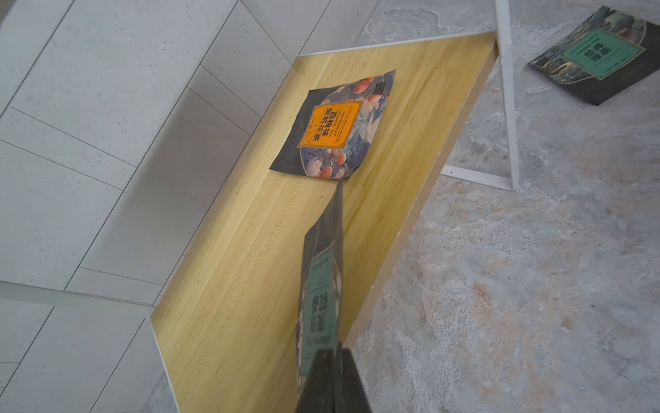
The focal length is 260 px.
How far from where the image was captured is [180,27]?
14.99 inches

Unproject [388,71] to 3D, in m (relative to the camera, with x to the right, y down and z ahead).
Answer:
(0.041, -0.089, 0.185)

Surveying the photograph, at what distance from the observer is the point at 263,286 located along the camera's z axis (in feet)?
0.58

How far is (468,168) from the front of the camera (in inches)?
11.42

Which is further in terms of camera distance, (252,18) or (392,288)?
(252,18)

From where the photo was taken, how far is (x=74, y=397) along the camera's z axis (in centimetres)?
48.9

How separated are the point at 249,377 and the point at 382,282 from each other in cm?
9.4

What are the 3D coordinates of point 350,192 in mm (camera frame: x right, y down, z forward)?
(13, -8, 162)

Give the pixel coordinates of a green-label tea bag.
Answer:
(322,288)

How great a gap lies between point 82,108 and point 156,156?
9.8cm

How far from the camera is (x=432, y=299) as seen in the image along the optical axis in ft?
0.86

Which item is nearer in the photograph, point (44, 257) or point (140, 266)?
point (44, 257)

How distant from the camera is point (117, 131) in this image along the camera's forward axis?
385 millimetres

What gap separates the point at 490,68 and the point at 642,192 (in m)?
0.18

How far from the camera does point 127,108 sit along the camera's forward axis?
382 mm

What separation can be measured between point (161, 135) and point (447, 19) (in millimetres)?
470

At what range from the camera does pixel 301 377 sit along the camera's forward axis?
0.12m

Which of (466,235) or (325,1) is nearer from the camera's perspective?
(466,235)
